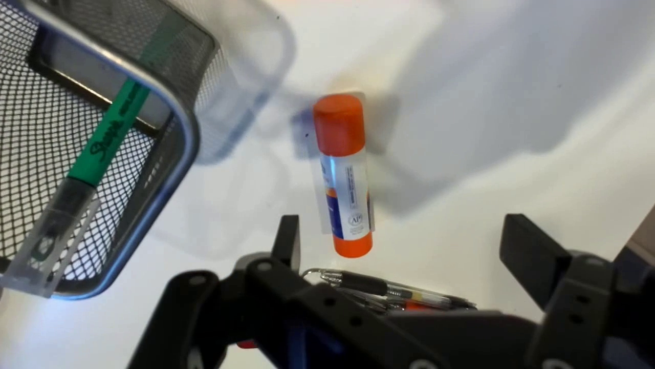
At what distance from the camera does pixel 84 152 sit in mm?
134

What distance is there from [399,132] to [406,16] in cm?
6.5

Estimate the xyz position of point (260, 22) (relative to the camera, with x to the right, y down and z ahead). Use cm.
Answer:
(-3.5, -8.4, 19.0)

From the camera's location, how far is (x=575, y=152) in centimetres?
24.0

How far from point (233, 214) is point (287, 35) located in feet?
0.404

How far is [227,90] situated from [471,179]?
0.534 ft

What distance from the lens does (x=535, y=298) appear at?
0.442 ft

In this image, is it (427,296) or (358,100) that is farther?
(427,296)

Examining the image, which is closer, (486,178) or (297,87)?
(297,87)

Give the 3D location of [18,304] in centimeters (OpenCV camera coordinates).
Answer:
(-24.6, 9.2, 29.7)

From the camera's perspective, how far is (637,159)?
0.804 feet

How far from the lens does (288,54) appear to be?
19.9 cm

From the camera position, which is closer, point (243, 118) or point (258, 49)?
point (258, 49)

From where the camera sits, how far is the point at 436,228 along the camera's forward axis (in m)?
0.271

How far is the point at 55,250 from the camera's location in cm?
11.9

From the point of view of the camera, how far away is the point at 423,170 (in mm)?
243

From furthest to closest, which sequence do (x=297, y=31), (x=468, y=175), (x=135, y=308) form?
(x=135, y=308), (x=468, y=175), (x=297, y=31)

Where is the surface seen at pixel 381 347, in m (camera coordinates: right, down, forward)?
(0.010, 0.032, 0.075)

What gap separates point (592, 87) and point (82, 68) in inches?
11.05

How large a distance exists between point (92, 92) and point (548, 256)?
0.750 ft

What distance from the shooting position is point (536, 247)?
0.133m

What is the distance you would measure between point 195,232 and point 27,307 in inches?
6.43

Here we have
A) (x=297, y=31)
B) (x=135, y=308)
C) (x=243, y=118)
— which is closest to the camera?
(x=297, y=31)
